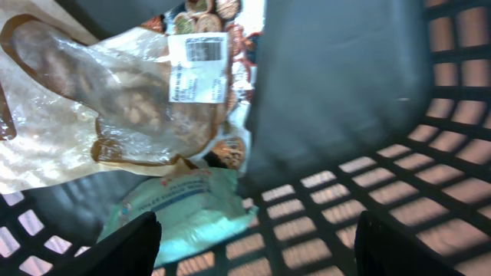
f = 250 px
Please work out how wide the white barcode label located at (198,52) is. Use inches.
1.4 in

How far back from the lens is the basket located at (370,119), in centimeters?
23.3 cm

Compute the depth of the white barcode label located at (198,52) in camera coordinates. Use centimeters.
16.1 cm

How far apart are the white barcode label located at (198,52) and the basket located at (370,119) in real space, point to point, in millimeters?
169 mm

